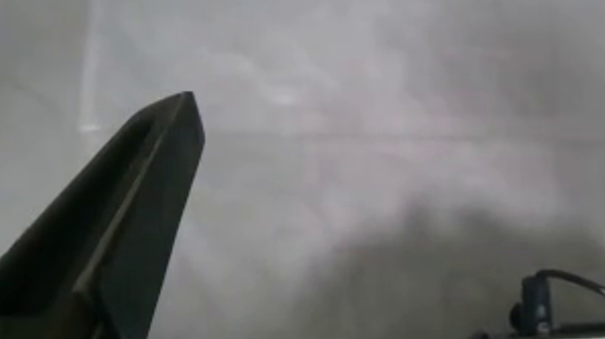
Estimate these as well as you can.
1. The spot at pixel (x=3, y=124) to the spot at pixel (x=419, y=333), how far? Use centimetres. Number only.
47
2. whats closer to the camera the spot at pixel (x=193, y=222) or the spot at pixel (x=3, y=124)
spot at pixel (x=3, y=124)
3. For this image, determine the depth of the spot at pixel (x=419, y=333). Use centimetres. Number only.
75
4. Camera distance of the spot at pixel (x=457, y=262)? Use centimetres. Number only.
76
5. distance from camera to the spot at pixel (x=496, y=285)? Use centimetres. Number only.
75
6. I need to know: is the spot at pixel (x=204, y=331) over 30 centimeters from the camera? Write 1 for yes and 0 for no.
1
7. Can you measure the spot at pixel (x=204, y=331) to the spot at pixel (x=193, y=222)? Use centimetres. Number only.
12
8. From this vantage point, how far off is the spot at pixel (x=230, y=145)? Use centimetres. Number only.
79
